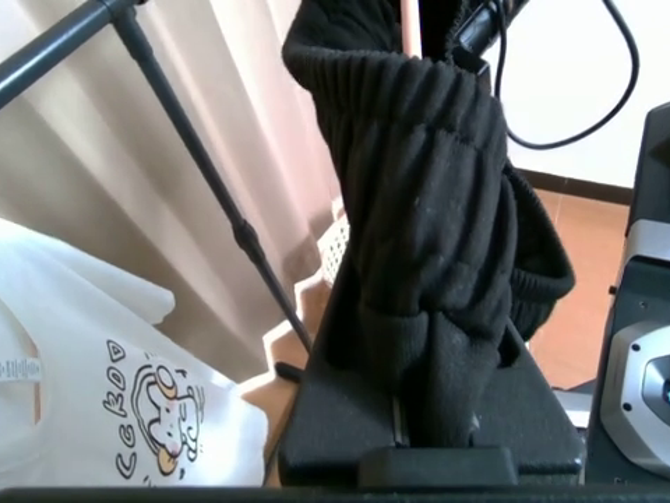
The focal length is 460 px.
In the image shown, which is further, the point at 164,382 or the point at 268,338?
the point at 268,338

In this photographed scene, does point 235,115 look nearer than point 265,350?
Yes

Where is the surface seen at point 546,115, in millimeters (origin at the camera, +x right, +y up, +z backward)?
(710, 457, -1471)

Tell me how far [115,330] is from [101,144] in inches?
11.38

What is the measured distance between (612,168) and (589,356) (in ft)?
2.213

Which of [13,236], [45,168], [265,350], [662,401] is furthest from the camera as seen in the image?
[265,350]

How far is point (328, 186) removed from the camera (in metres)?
1.598

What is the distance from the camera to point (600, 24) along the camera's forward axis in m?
1.181

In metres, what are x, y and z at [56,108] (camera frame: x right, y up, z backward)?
(-0.374, 0.193, -0.640)

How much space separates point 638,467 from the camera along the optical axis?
0.379m

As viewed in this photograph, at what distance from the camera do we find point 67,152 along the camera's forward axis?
0.675 m

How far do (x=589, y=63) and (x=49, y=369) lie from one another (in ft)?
4.831

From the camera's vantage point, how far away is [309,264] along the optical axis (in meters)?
1.601

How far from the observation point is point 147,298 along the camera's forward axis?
0.763 m

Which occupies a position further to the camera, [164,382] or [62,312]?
[164,382]

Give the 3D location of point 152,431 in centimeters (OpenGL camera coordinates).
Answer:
(-23.8, -23.7, -61.5)

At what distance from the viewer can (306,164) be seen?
1.413 m

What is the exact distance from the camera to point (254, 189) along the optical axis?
1180 mm

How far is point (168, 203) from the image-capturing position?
89.8cm

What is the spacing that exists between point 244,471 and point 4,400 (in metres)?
0.586

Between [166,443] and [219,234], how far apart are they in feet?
1.769

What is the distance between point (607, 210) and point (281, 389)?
132.8cm

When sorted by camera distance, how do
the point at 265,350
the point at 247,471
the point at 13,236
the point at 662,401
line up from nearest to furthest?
1. the point at 662,401
2. the point at 13,236
3. the point at 247,471
4. the point at 265,350
